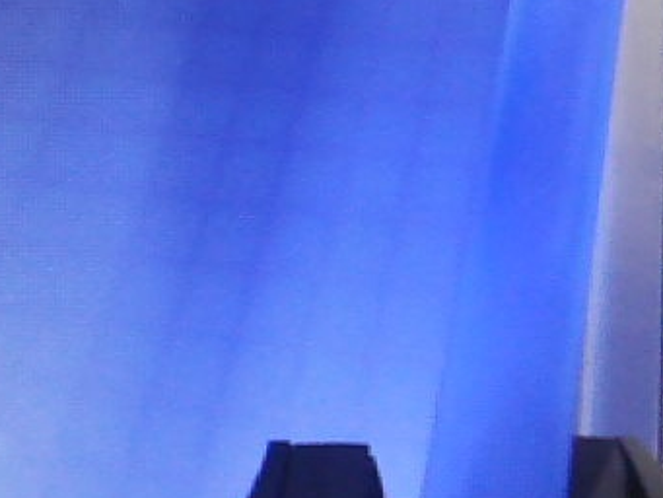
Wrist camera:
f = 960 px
### For my depth test, please say which of pixel <127, 331> and pixel <584, 265> is the farther object.
Pixel <127, 331> is further.

### Say the depth of pixel <609, 242>. I need it in centimeters.
Close to 30.0 cm.

### 79 cm — is pixel <385, 20> closer than that to the camera?
Yes.

### i need the depth for pixel <333, 172>
I need it in centimeters.
Roughly 30.7 cm from the viewpoint.

### please estimate depth for pixel <638, 351>
I need it in centimeters.
That's 31.4 cm.

